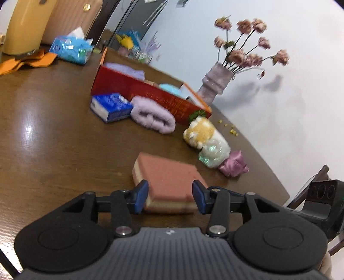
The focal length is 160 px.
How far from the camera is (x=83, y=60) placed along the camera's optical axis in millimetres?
368

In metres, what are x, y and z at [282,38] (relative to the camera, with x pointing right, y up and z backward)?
(0.683, 0.649, -0.648)

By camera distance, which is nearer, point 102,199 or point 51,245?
point 51,245

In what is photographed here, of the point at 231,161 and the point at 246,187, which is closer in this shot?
the point at 231,161

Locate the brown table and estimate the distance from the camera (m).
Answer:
(53,138), 0.170 m

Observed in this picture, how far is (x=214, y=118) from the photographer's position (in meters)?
0.71

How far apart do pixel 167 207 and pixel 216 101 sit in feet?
3.26

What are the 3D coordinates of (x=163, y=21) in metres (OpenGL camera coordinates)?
(-0.133, 1.952, -2.009)

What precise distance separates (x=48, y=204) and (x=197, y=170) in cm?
25.9

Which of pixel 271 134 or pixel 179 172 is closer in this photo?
pixel 179 172

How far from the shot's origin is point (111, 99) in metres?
0.28

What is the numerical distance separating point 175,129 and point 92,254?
1.183ft

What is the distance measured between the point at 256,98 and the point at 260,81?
11.6 cm

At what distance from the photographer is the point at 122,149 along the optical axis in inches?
9.22

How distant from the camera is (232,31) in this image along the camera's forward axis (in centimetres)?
97.5

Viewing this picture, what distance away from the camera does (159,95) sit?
350 millimetres

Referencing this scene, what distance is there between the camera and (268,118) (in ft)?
2.40

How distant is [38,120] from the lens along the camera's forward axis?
0.559ft
